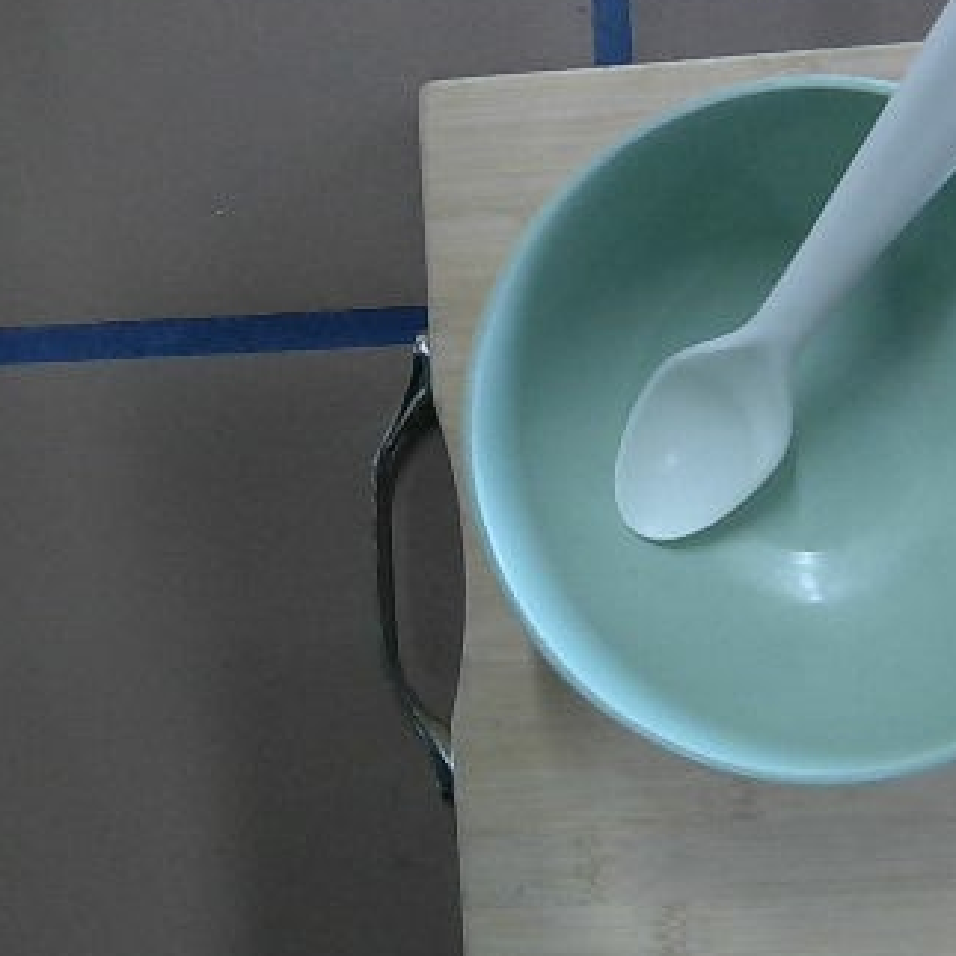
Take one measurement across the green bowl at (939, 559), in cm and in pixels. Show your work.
Physical size ≈ 13.6 cm
Opposite edges: (822, 78), (822, 782)
Size in pixels = 782 - 78 = 704 px
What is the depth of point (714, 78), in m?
0.34
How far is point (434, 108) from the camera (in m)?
0.34
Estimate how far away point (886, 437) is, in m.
0.32
